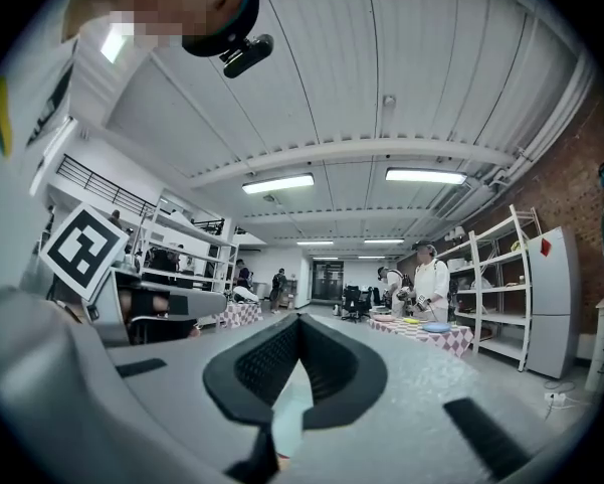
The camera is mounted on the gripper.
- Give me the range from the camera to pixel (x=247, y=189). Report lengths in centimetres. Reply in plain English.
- The estimated depth of pixel (x=247, y=189) from the camera is 237.2 cm.
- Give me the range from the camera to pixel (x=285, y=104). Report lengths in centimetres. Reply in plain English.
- The estimated depth of pixel (x=285, y=104) from the camera is 131.5 cm.
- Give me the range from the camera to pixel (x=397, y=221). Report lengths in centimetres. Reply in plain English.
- The estimated depth of pixel (x=397, y=221) from the camera is 380.5 cm.
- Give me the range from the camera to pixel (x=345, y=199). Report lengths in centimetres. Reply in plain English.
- The estimated depth of pixel (x=345, y=199) from the camera is 313.7 cm.
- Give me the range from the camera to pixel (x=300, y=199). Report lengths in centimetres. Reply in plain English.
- The estimated depth of pixel (x=300, y=199) from the camera is 329.0 cm.
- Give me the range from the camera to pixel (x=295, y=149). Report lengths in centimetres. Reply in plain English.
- The estimated depth of pixel (x=295, y=149) from the camera is 192.2 cm.
